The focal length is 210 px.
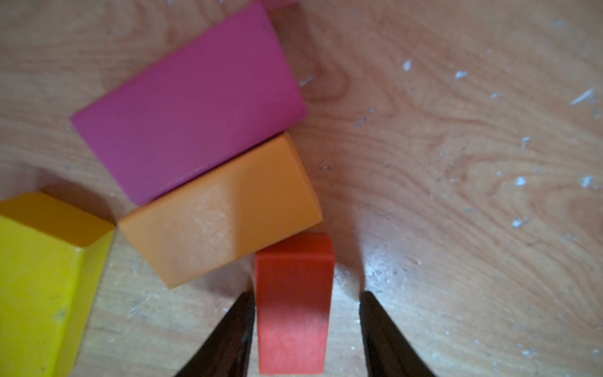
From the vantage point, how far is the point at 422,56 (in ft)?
0.22

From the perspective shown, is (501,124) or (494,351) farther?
(494,351)

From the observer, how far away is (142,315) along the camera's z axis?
9.7 centimetres

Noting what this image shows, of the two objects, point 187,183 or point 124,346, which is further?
point 124,346

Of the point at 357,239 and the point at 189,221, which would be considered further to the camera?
the point at 357,239

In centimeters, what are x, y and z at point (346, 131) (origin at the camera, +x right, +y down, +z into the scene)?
(1.5, -1.7, 7.5)

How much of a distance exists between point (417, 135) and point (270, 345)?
0.313 feet

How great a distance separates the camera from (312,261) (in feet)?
0.25

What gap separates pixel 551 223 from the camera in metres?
0.09

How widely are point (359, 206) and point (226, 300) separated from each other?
7.1 centimetres

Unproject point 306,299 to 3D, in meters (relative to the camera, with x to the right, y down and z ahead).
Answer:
(0.001, 0.041, 0.080)

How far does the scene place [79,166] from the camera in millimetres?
75

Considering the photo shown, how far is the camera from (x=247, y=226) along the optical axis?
0.225 feet

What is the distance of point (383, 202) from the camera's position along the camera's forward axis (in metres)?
0.08

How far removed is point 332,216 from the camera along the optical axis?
3.35 inches

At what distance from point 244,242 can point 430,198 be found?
72 mm

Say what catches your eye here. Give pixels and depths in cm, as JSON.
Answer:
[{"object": "magenta block", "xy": [189, 104], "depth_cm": 5.7}, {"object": "orange block", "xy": [222, 209], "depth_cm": 6.7}, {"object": "small red block", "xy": [293, 303], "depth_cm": 8.0}]

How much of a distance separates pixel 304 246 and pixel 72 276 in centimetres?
8.2
